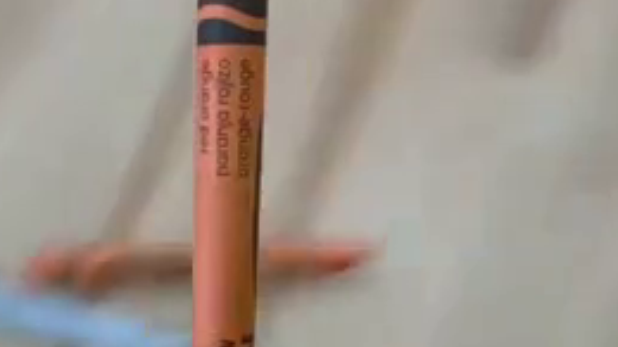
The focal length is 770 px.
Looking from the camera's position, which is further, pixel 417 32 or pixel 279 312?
pixel 417 32

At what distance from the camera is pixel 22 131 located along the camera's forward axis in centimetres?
20.5

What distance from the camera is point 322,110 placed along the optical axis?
8.93 inches

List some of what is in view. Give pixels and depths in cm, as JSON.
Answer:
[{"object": "orange crayon", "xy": [224, 162], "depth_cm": 9.3}]

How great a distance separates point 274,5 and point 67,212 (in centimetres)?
8.5

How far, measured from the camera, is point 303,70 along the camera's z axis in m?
0.228

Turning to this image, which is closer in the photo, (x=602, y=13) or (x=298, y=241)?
(x=298, y=241)

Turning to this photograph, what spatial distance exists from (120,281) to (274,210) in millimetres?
47

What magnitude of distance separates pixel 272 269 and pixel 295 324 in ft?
0.053

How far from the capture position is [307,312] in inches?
8.33

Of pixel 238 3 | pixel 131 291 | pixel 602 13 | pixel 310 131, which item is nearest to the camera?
pixel 238 3

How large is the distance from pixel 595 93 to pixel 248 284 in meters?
0.179

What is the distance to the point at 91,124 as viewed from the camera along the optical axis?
0.210m

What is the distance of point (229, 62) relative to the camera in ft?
0.304

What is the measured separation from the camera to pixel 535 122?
241 mm

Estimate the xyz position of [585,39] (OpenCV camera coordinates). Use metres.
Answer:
(0.079, -0.038, 0.251)

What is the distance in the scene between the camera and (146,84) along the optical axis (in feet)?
0.711

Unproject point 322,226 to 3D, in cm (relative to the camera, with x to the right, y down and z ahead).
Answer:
(0.3, 1.5, 21.8)
